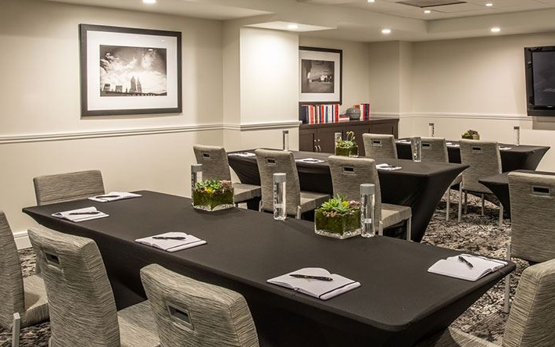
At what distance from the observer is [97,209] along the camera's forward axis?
340 cm

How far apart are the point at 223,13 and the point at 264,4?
50cm

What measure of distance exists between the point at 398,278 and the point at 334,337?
1.01ft

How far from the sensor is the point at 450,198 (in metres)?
7.67

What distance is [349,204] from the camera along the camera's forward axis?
2.72 meters

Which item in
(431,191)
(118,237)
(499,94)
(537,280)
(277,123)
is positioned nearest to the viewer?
(537,280)

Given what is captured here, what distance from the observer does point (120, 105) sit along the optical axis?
21.2 ft

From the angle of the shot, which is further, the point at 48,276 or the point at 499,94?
the point at 499,94

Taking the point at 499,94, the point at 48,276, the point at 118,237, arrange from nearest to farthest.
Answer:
1. the point at 48,276
2. the point at 118,237
3. the point at 499,94

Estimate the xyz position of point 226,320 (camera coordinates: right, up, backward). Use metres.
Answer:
(-0.13, -0.38, -1.55)

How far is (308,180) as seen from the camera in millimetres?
5360

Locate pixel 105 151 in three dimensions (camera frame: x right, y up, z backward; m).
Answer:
(-1.83, 0.24, -6.38)

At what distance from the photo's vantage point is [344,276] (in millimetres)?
2123

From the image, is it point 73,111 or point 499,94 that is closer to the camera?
point 73,111

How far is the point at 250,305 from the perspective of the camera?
250 cm

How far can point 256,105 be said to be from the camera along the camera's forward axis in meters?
7.40

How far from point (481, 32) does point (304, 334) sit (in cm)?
757

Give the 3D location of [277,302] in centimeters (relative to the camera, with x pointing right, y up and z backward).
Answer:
(0, -45, -205)

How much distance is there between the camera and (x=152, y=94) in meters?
6.77

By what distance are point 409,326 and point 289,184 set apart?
3.04 metres

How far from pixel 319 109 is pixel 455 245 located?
3809mm

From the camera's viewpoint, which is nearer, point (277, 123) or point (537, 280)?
point (537, 280)

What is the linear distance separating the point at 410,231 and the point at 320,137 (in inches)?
154
